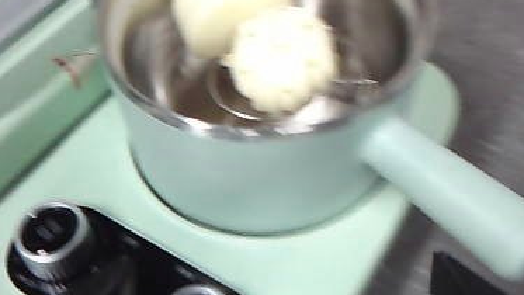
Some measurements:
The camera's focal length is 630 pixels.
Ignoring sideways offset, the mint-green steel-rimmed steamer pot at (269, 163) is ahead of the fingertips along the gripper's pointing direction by 13.9 centimetres.
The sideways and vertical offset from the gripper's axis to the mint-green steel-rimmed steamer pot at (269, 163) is 0.5 centimetres left and 4.0 centimetres down.
